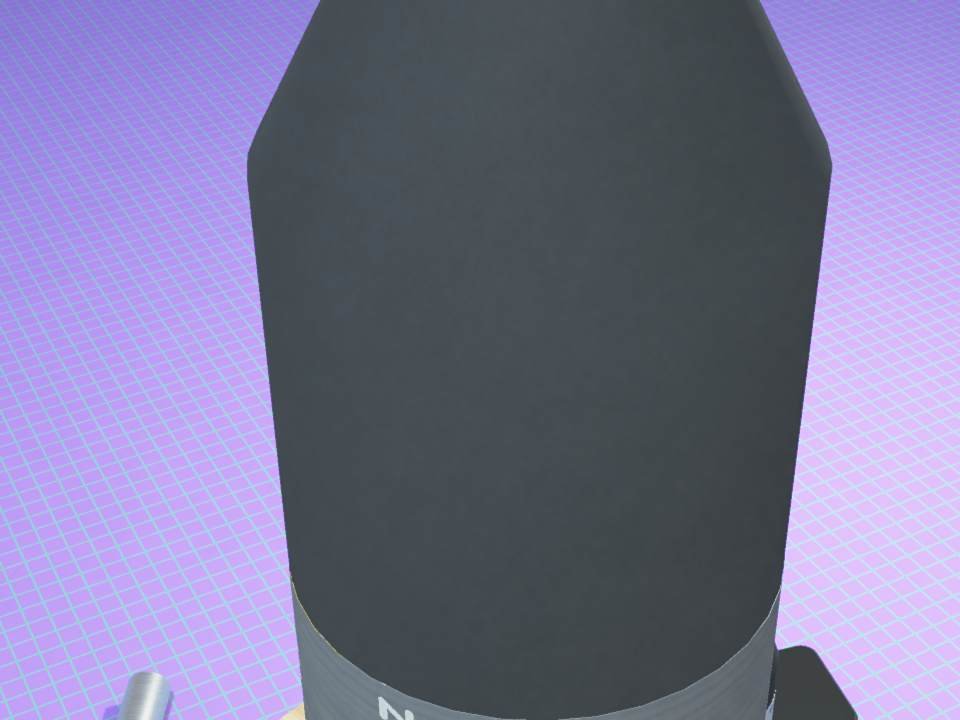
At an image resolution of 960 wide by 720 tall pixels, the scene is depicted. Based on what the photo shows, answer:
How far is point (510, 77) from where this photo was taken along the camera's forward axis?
20.8 cm

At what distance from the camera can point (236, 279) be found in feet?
4.69

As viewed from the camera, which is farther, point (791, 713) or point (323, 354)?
point (791, 713)

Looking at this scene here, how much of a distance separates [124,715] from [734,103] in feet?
2.75

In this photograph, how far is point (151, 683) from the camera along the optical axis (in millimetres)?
1000

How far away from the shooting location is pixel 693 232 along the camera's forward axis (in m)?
0.21

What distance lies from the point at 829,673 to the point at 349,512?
32.72 inches

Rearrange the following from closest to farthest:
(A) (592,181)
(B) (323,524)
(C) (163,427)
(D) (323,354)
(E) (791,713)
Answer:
(A) (592,181) → (D) (323,354) → (B) (323,524) → (E) (791,713) → (C) (163,427)

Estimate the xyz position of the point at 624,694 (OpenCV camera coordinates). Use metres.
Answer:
(0.023, 0.052, 0.256)

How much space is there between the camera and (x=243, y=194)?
1.55 meters

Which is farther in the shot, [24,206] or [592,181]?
[24,206]

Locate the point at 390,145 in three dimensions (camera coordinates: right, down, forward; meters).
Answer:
(-0.012, -0.028, 0.215)

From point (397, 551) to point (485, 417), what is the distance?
32 millimetres

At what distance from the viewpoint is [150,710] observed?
985mm

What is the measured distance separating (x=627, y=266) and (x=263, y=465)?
40.29 inches

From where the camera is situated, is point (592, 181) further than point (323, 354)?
No

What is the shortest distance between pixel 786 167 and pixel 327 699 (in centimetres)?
12.2

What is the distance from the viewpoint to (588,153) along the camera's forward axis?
210mm

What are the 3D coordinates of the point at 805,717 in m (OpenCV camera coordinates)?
(0.198, 0.217, 0.993)

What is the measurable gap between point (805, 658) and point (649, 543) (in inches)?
32.73

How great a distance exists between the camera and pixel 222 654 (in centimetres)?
105.5

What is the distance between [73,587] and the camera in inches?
43.68

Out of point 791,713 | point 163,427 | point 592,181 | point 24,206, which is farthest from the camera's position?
point 24,206
